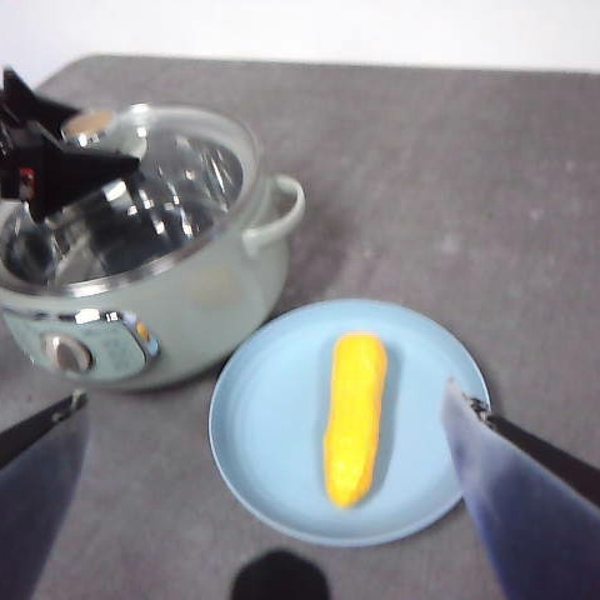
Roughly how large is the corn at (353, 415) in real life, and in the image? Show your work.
Real size ≈ 12.6 cm
Edge pixels: (343, 507), (363, 333)
Size in the image = √((363 − 343)² + (507 − 333)²) = 175 px
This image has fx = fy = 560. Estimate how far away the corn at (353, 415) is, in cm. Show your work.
Distance from the camera = focal length × real size ÷ size in the image = 560 × 12.6 ÷ 175 = 40.3 cm
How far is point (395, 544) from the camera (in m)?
0.355
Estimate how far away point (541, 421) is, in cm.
39.1
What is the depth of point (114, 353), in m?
0.402
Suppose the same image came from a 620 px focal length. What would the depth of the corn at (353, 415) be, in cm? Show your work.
Distance from the camera = focal length × real size ÷ size in the image = 620 × 12.6 ÷ 175 = 44.6 cm
